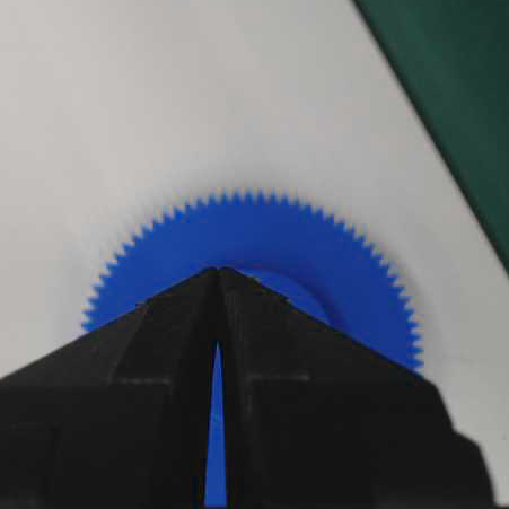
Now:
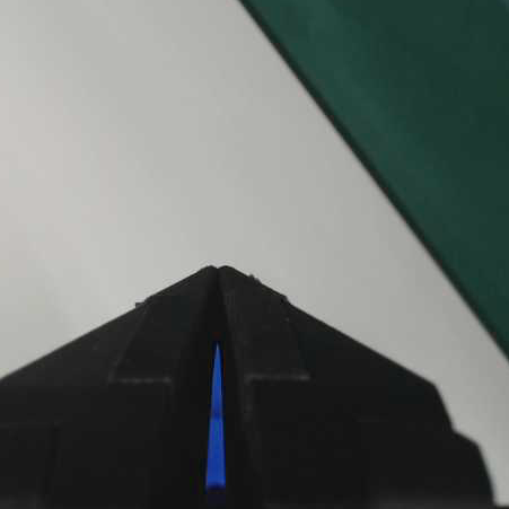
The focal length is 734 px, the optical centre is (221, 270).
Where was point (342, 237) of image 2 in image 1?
[382, 195]
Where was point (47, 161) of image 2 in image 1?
[72, 72]
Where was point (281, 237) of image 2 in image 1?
[317, 187]
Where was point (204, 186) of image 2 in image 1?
[241, 121]
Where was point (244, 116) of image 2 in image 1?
[290, 47]
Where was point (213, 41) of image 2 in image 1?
out of view
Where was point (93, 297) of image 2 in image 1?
[111, 228]
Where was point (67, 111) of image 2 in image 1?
[97, 17]
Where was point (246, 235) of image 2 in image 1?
[280, 180]
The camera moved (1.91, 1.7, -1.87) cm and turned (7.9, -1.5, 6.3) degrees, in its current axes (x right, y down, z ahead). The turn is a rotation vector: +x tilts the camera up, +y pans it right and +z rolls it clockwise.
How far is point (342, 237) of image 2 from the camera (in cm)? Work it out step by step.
Match in image 1: (382, 195)
Lens distortion: small
With the camera's turn undone = (382, 195) rotated by (-7.9, 1.5, -6.3) degrees = (398, 278)
Disparity in x = 398 - 342 = 56 px
Pixels from centre = 398 - 221 = 177 px
Depth = (focal length * move right - pixels from centre * move ahead) / disparity = (734 * 1.91 - 177 * (-1.87)) / 56 = (1401.94 - (-330.99)) / 56 = 1732.93 / 56 = 30.9 cm
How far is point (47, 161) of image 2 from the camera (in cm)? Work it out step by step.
Match in image 1: (72, 72)
Lens distortion: small
With the camera's turn undone = (72, 72) rotated by (-7.9, 1.5, -6.3) degrees = (81, 194)
Disparity in x = 81 - 47 = 34 px
Pixels from centre = 81 - 221 = -140 px
Depth = (focal length * move right - pixels from centre * move ahead) / disparity = (734 * 1.91 - (-140) * (-1.87)) / 34 = (1401.94 - 261.8) / 34 = 1140.14 / 34 = 33.5 cm
